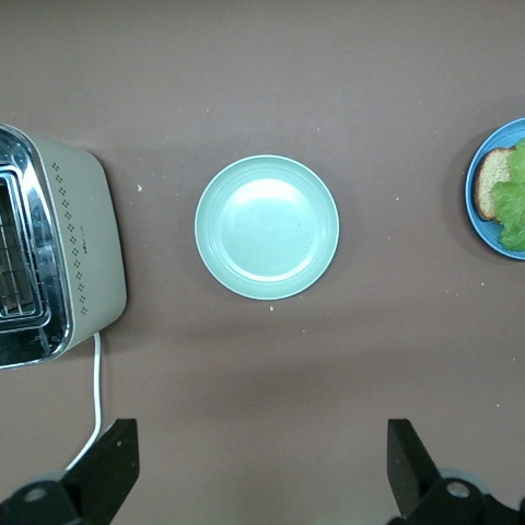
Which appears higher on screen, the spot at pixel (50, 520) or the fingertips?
The fingertips.

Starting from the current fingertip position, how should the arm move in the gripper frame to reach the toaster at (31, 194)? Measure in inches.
9.8 inches left, 4.4 inches up, 10.5 inches forward.

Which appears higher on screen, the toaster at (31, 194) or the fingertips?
The toaster at (31, 194).

